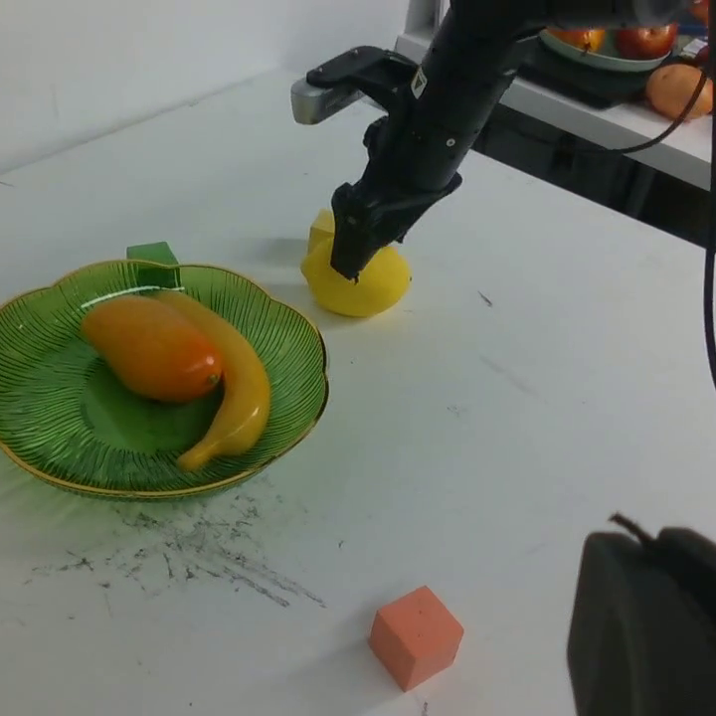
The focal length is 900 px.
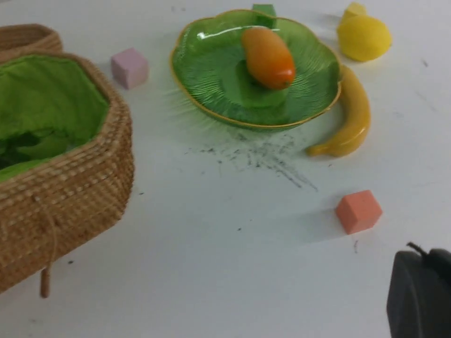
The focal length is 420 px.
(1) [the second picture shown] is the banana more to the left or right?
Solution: right
